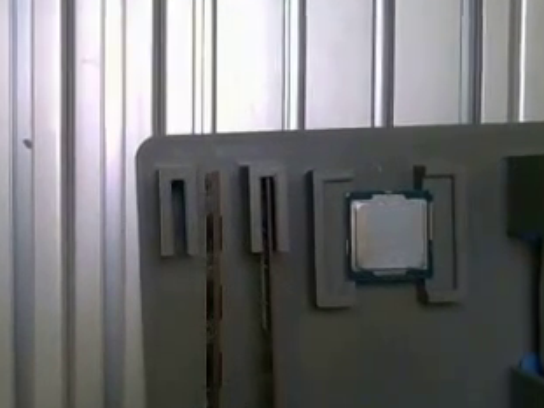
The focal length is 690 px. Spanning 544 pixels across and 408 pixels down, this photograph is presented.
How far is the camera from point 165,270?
293mm

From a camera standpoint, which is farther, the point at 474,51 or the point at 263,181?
the point at 474,51

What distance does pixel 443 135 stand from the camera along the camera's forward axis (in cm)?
31.2

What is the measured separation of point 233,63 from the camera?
302mm

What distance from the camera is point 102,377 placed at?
0.294 metres

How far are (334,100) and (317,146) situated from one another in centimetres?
2.3

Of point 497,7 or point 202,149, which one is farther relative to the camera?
point 497,7

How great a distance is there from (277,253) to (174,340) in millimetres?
58

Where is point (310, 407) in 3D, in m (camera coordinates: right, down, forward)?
(0.016, 0.088, 0.305)

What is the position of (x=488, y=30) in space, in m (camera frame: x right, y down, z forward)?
(0.093, -0.076, 0.322)

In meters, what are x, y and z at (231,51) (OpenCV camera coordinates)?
(-0.018, -0.066, 0.302)

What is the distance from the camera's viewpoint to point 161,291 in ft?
0.960

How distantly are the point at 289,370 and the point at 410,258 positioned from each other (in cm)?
7.0

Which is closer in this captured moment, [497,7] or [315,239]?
[315,239]

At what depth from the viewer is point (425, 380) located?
1.027ft

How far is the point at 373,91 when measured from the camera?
313mm

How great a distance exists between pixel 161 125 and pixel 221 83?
3.2 centimetres

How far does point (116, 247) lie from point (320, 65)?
119 mm

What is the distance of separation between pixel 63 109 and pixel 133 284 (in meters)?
0.082

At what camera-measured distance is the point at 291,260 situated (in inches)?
11.85

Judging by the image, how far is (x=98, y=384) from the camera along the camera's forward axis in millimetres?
294
